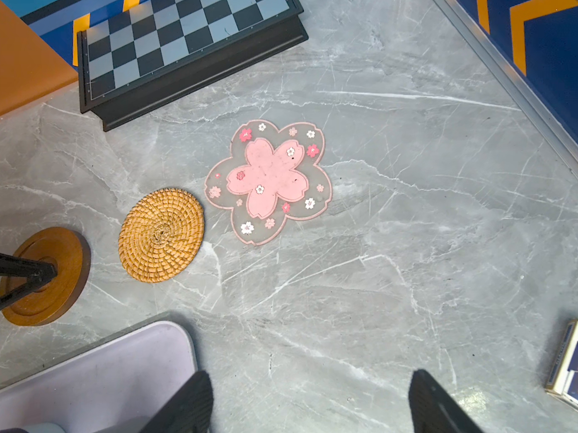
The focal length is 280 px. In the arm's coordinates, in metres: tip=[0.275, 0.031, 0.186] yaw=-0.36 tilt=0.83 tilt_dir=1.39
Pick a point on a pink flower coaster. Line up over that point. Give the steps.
Pink flower coaster: at (270, 182)
Going straight down, the gripper lands at: (343, 351)
Gap right in the image ~ -0.076 m
Gap up in the image ~ 0.171 m
Image right, in the arm's axes = (cos(yaw), sin(yaw)) = (cos(-0.36), sin(-0.36)) = (0.936, -0.352)
Image up, in the arm's axes = (-sin(yaw), cos(yaw)) = (0.352, 0.936)
Move = gap right * image right + gap up * image up = -0.076 * (0.936, -0.352) + 0.171 * (0.352, 0.936) = (-0.011, 0.187) m
New position = tip + move = (0.275, 0.031) + (-0.011, 0.187) = (0.264, 0.218) m
Length of the move = sqrt((-0.011)**2 + 0.187**2) = 0.187 m
Lined up before moving (within 0.02 m)? 0.187 >= 0.02, so no
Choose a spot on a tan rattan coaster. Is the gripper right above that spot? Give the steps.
Tan rattan coaster: at (160, 240)
Going straight down, the gripper lands at: (343, 351)
Gap right in the image ~ -0.205 m
Gap up in the image ~ 0.110 m
Image right, in the arm's axes = (cos(yaw), sin(yaw)) = (cos(-0.36), sin(-0.36)) = (0.936, -0.352)
Image up, in the arm's axes = (-sin(yaw), cos(yaw)) = (0.352, 0.936)
Move = gap right * image right + gap up * image up = -0.205 * (0.936, -0.352) + 0.110 * (0.352, 0.936) = (-0.153, 0.175) m
New position = tip + move = (0.275, 0.031) + (-0.153, 0.175) = (0.122, 0.206) m
Length of the move = sqrt((-0.153)**2 + 0.175**2) = 0.232 m
Lined up (within 0.02 m)? 0.232 >= 0.02, so no
